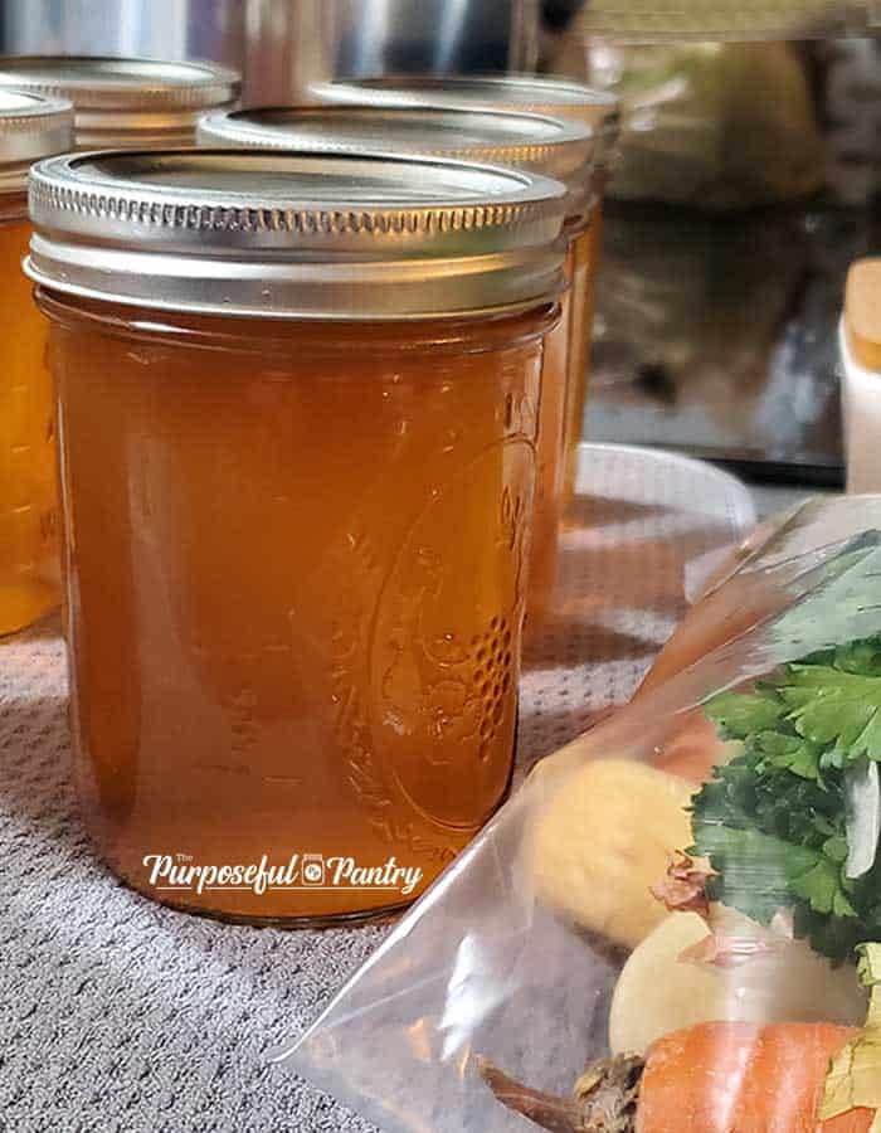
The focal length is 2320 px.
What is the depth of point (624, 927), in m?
0.372
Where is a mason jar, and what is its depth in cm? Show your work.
Position in the image: (292, 507)
Opposite edges: (286, 917), (298, 155)
Size in the image = √((298 - 286)² + (917 - 155)²) = 762 px
Actual size ≈ 13.1 cm
Distance from the camera = focal length × actual size / size in the image = 2320 × 13.1 / 762 = 39.9 cm
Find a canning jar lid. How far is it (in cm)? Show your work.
Position in the image: (297, 232)
Opposite edges: (33, 220), (561, 243)
Size in the image = √((561 - 33)² + (243 - 220)²) = 529 px
Actual size ≈ 8.6 cm
Distance from the camera = focal length × actual size / size in the image = 2320 × 8.6 / 529 = 37.7 cm
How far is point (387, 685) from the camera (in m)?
0.407
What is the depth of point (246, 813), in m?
0.407
